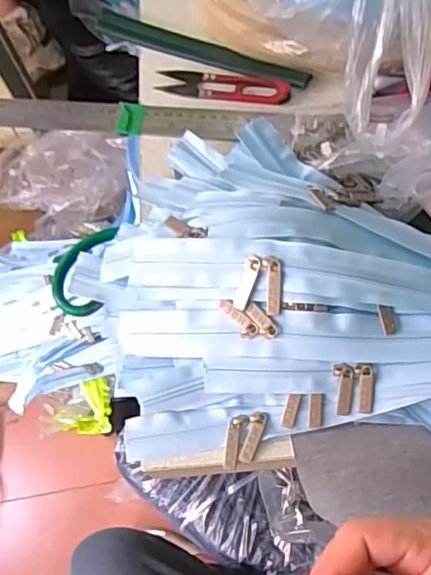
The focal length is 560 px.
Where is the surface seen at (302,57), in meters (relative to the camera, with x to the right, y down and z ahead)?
(0.078, -0.185, 0.516)

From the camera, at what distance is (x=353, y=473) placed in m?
0.383

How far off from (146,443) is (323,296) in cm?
16.7

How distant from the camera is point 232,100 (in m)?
0.548

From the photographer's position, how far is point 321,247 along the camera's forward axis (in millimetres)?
389

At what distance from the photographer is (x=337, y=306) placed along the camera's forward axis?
38.5cm

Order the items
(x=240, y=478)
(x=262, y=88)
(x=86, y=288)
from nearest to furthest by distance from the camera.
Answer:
(x=86, y=288), (x=262, y=88), (x=240, y=478)

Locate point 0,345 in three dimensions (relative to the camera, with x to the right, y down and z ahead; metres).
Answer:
(-0.369, 0.116, 1.074)

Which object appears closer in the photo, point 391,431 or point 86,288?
point 391,431

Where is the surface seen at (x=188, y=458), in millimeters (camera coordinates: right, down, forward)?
(-19, 127, 406)

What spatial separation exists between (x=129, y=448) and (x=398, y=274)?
0.757ft

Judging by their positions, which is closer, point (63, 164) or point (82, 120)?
point (82, 120)

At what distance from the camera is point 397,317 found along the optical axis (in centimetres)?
38.0

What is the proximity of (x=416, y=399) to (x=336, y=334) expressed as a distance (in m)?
0.073

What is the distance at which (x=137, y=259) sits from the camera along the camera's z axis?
44.6 centimetres

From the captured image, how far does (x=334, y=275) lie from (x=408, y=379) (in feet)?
0.291

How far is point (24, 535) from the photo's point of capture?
1.126 metres

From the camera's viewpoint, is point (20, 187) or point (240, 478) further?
point (20, 187)

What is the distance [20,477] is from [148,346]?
2.878 feet

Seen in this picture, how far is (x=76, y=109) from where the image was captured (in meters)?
0.565

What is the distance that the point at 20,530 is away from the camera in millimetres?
1131

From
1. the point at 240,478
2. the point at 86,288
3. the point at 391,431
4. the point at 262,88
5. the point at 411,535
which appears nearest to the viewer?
the point at 411,535

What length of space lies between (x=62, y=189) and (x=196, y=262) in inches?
32.17
